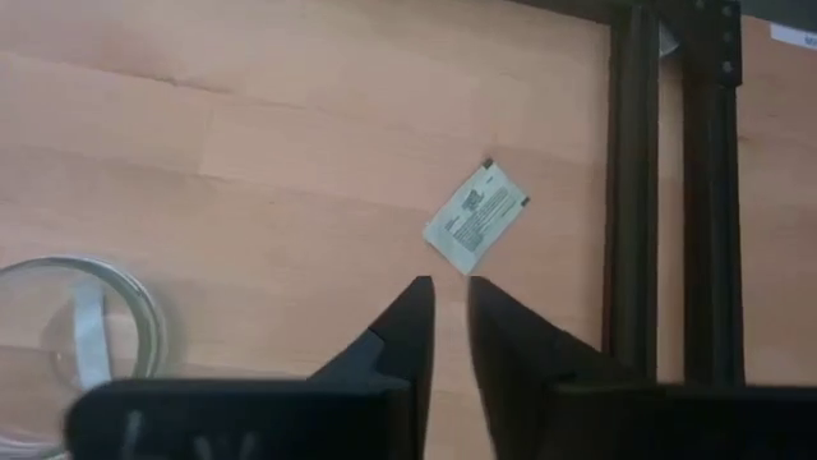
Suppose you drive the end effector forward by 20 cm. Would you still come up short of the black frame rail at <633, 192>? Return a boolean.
False
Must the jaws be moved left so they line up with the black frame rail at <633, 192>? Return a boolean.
False
